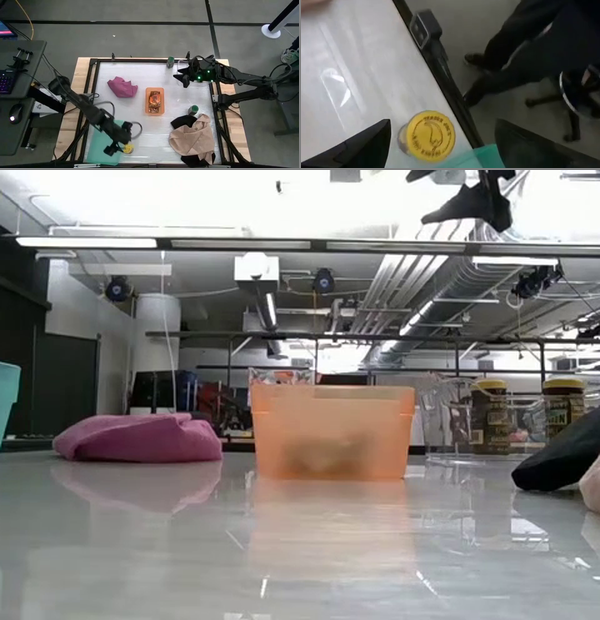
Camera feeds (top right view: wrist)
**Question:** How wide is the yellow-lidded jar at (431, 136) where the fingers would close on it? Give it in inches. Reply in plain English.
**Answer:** The real width of the yellow-lidded jar at (431, 136) is roughly 1.9 inches.

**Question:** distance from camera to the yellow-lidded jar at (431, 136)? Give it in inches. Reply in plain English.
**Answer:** The yellow-lidded jar at (431, 136) is at a depth of 6.6 inches.

